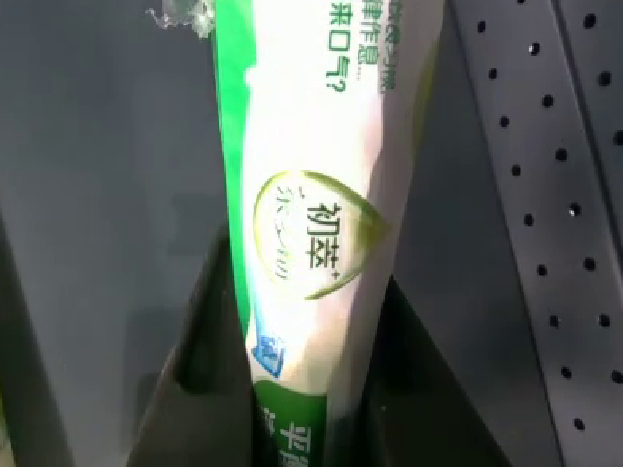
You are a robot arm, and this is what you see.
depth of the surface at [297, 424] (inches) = 3
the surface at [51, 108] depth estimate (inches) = 7
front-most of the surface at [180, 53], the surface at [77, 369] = surface at [77, 369]
